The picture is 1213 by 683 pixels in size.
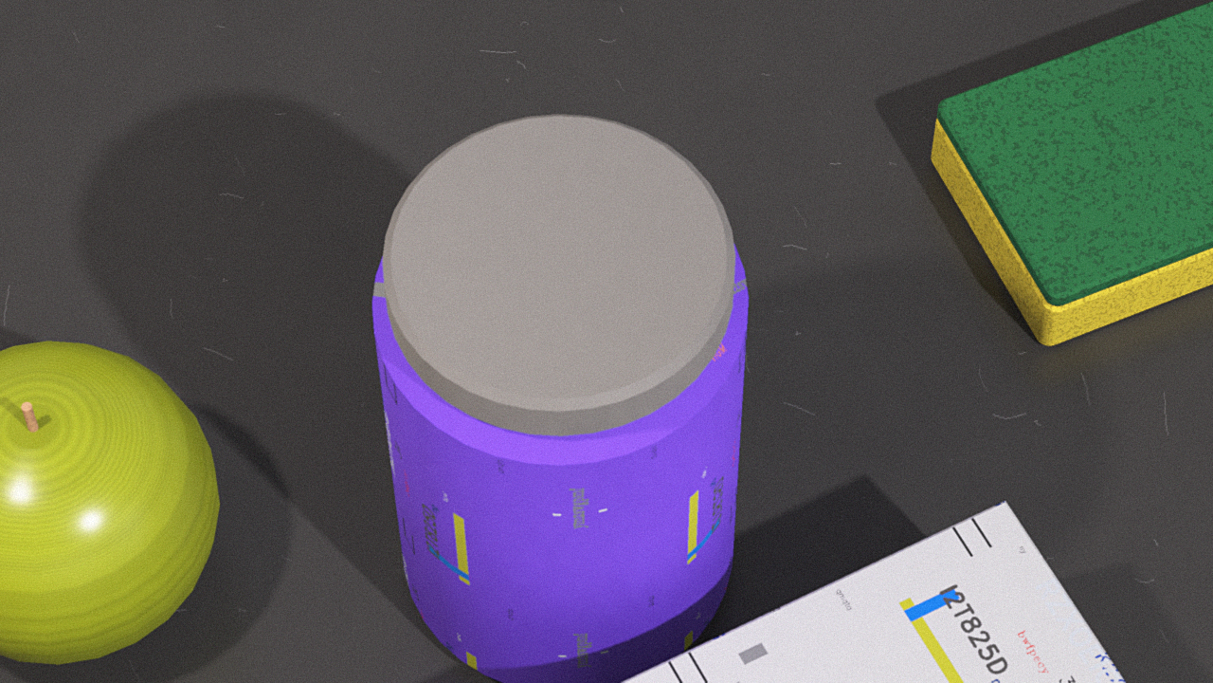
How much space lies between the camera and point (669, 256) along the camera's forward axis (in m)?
0.728

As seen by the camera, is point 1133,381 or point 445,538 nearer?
point 445,538

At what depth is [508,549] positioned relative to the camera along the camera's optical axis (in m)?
0.762

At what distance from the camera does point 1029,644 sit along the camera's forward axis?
779 mm

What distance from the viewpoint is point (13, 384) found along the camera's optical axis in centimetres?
79.5

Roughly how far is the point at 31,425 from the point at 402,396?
10.5 cm

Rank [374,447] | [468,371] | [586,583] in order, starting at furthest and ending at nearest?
1. [374,447]
2. [586,583]
3. [468,371]

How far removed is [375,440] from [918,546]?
0.160 m

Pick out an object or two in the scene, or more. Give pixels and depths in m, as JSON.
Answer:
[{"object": "jar", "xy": [563, 397], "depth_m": 0.709}]

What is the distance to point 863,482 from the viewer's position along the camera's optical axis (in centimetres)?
86.3

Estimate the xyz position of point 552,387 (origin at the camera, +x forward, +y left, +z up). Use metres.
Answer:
(0.710, 0.012, -0.010)

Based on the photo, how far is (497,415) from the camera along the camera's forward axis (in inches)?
28.18

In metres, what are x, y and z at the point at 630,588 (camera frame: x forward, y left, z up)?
(0.781, -0.006, -0.060)

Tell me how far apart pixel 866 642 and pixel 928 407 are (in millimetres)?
112

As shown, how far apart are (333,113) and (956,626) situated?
0.256 meters

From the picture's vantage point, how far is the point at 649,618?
2.625 feet

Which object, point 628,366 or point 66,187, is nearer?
point 628,366

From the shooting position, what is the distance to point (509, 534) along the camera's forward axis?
0.755 meters
